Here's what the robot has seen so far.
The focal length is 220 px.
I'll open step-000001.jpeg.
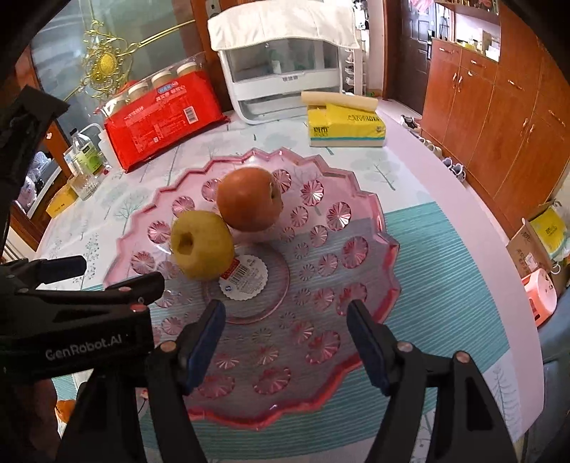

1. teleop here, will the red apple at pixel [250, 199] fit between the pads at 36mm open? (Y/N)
N.
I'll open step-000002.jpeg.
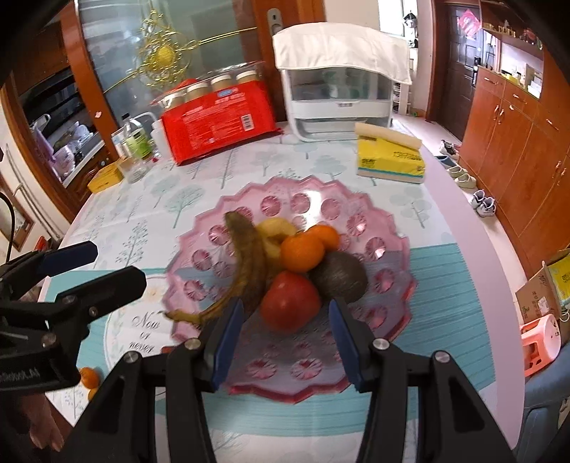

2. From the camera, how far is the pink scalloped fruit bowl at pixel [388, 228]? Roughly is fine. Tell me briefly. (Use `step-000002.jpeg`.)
It's about 233mm away.
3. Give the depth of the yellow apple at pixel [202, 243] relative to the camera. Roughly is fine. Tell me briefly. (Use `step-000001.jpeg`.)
Roughly 176mm.
